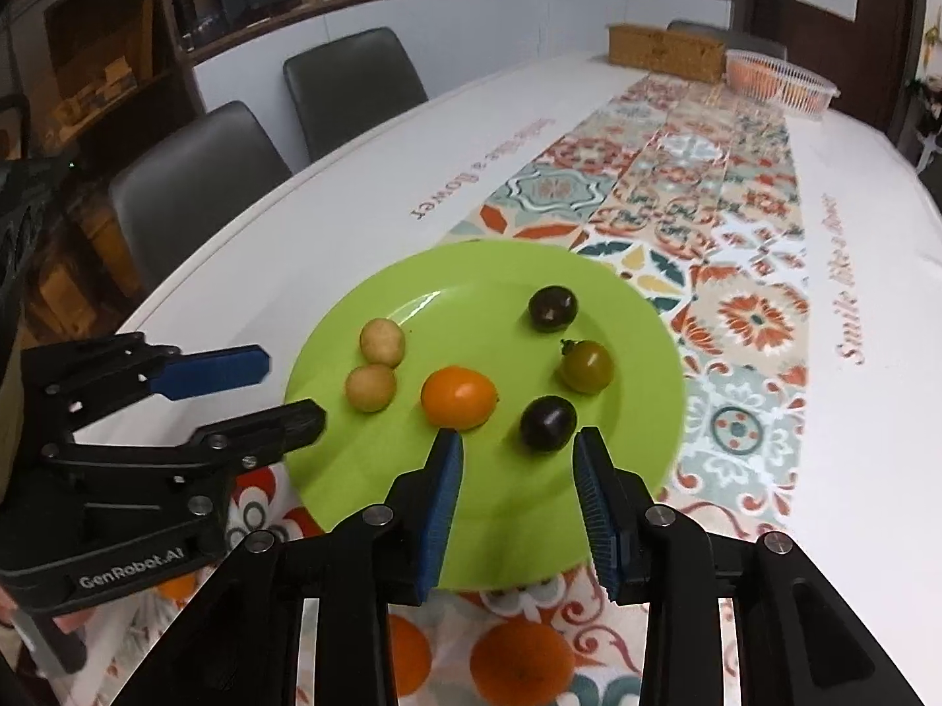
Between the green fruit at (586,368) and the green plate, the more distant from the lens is the green plate.
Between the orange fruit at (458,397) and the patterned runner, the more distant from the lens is the patterned runner.
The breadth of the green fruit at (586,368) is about 2.8 centimeters.
